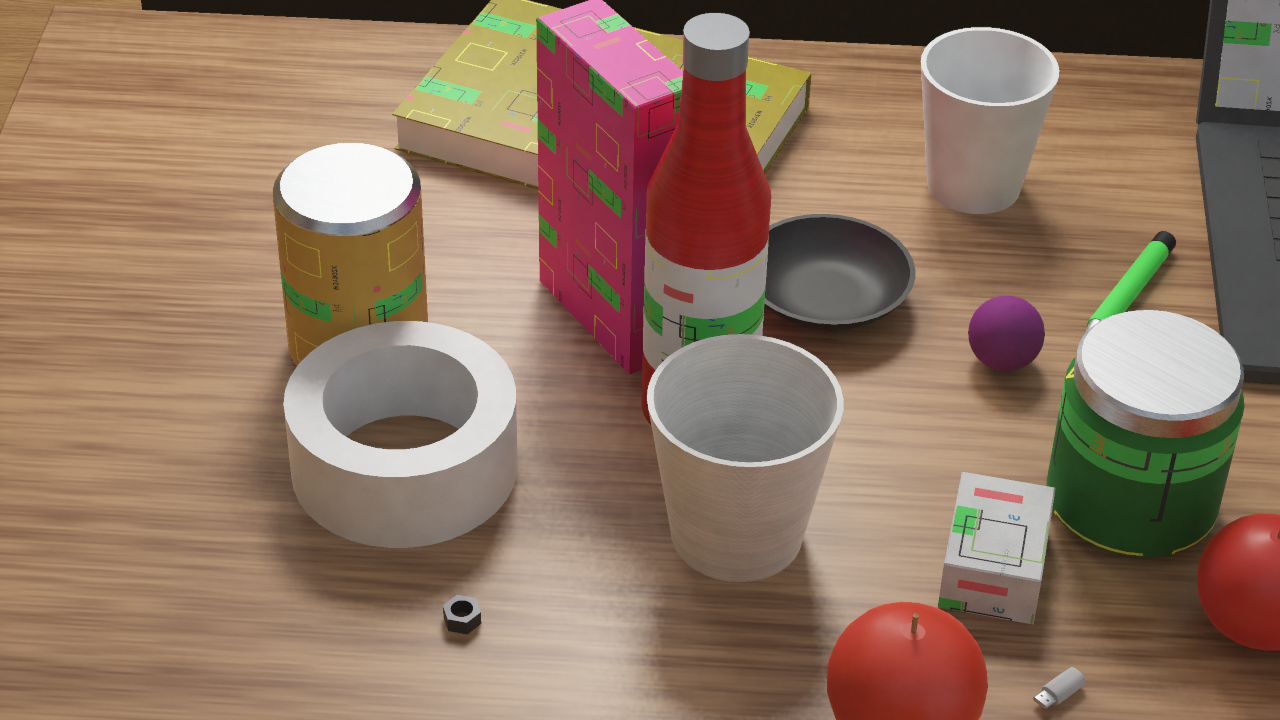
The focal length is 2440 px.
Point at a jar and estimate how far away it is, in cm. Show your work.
Location: (1146, 433)
Edge pixels: (1119, 553), (1172, 313)
Size in the image = √((1172 − 1119)² + (553 − 313)²) = 246 px
Physical size ≈ 11.9 cm
Distance = focal length × physical size / size in the image = 2440 × 11.9 / 246 = 118.0 cm
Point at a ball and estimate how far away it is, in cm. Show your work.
Location: (1006, 333)
Edge pixels: (980, 306), (1033, 359)
Size in the image = √((1033 − 980)² + (359 − 306)²) = 75 px
Physical size ≈ 3.9 cm
Distance = focal length × physical size / size in the image = 2440 × 3.9 / 75 = 126.9 cm
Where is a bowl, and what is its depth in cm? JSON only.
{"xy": [835, 272], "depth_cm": 133.9}
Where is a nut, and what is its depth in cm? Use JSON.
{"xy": [462, 607], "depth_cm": 114.8}
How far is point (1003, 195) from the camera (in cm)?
137.9
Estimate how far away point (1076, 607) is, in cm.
116.0
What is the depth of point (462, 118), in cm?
140.4
